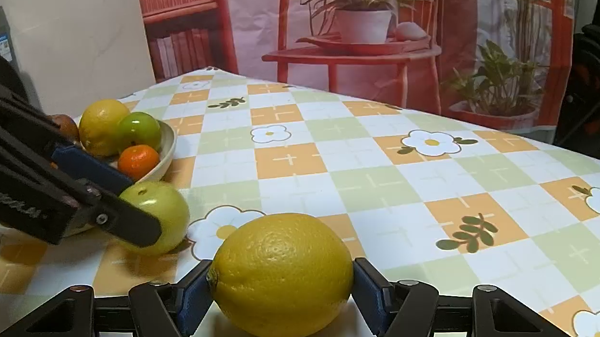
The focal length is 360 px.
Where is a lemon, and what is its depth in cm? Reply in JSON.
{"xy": [280, 276], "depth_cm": 11.4}
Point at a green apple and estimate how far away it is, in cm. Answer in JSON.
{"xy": [138, 129], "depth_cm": 29.5}
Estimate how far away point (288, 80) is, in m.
0.869
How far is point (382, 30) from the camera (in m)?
0.803
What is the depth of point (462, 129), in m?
0.335
